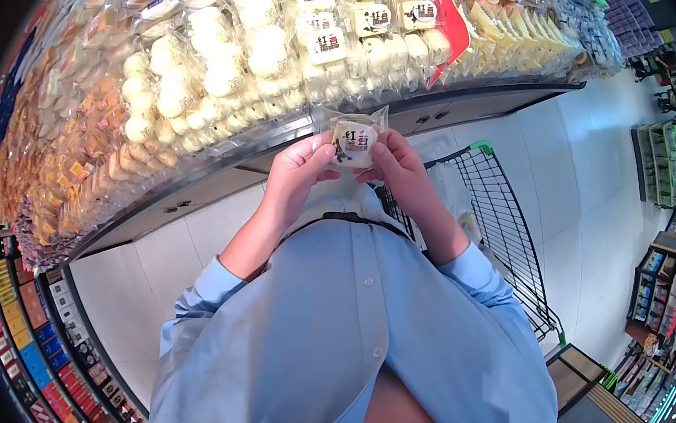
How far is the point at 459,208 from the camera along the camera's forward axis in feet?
2.556

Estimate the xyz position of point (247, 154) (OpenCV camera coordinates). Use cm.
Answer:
(-27.4, -17.4, 70.7)

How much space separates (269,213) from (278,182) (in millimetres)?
42

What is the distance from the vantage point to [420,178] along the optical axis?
32.4 cm

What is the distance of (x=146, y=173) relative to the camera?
1.566 feet

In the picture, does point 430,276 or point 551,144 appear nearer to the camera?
point 430,276

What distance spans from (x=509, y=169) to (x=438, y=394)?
69.10 inches

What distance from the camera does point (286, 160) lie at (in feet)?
1.070

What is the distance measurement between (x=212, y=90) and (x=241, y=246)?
0.267 metres

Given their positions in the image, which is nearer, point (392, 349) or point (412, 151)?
point (392, 349)

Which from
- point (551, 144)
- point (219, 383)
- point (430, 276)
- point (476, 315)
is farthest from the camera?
point (551, 144)

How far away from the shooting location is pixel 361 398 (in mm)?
145

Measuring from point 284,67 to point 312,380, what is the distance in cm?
41.4

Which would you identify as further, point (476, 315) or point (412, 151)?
point (412, 151)

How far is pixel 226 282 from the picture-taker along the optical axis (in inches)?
12.59

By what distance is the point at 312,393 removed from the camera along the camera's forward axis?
6.34 inches

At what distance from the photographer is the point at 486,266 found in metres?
0.354

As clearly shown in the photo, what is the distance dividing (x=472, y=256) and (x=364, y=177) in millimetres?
216

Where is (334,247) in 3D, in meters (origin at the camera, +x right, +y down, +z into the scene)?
(-0.005, 0.047, 0.322)

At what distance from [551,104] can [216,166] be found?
2.357m

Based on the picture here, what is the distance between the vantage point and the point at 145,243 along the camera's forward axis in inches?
59.55

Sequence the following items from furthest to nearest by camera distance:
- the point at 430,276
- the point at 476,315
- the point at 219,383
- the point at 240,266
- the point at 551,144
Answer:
the point at 551,144 → the point at 240,266 → the point at 430,276 → the point at 476,315 → the point at 219,383

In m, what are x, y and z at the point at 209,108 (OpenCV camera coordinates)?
(-0.245, -0.196, 0.399)
